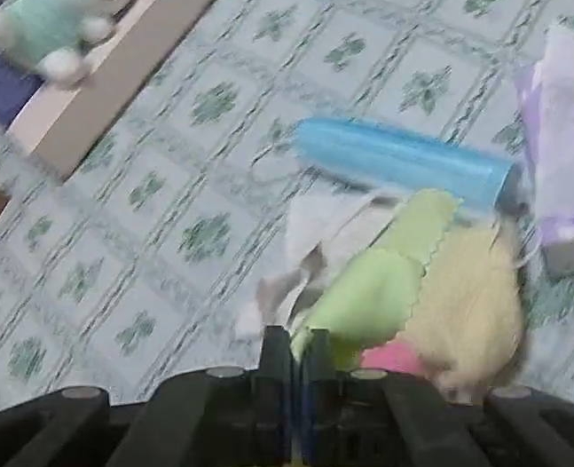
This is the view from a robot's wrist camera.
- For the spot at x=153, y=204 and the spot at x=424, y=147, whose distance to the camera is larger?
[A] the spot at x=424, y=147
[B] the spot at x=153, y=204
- B
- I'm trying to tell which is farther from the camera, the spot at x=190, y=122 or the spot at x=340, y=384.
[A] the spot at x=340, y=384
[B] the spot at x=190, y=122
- B
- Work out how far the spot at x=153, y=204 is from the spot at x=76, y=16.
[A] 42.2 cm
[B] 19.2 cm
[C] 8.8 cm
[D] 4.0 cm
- B
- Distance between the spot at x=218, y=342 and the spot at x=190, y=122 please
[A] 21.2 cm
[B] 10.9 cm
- A
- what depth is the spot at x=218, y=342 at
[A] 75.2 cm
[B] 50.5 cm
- B
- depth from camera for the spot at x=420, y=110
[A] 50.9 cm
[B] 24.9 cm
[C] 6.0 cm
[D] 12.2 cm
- A
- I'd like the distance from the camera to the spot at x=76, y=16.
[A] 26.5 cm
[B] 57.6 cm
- B
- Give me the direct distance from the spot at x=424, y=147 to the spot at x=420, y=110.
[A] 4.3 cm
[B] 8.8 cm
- B
